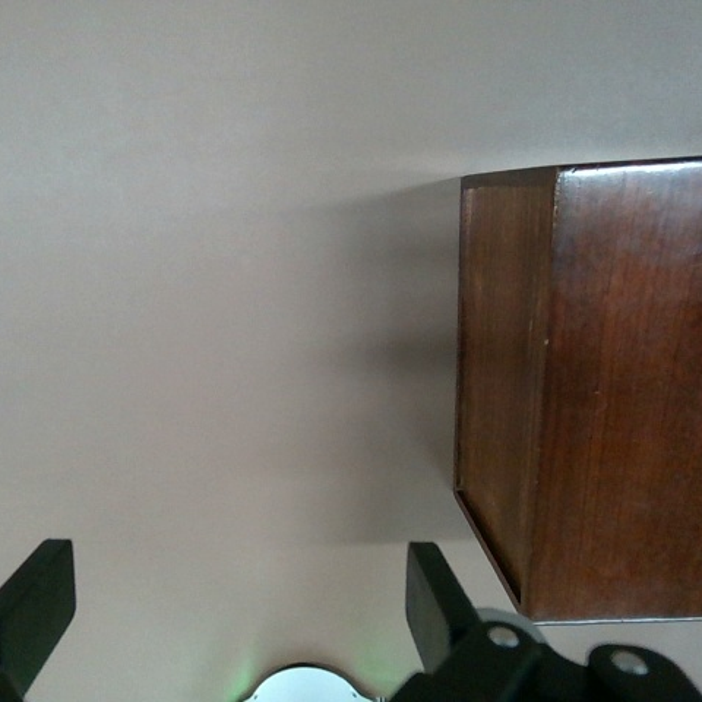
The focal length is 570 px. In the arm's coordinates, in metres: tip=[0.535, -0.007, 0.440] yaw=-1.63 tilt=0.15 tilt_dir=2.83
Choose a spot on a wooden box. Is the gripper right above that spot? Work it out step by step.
Wooden box: at (597, 413)
Where the gripper would land: (281, 317)
Offset right in the picture ≈ 0.225 m
Offset up in the picture ≈ -0.035 m
Picture right, in the arm's axes = (cos(yaw), sin(yaw)) = (cos(-1.63), sin(-1.63)) = (-0.059, -0.998)
Picture up, in the arm's axes = (-sin(yaw), cos(yaw)) = (0.998, -0.059)
Move = offset right · picture right + offset up · picture up = 0.225 · (-0.059, -0.998) + (-0.035) · (0.998, -0.059) = (-0.048, -0.222) m
New position = tip + move = (0.535, -0.007) + (-0.048, -0.222) = (0.487, -0.229) m
Length of the move = √((-0.048)² + (-0.222)²) = 0.227 m
Lined up (within 0.02 m)? 0.227 ≥ 0.02, so no
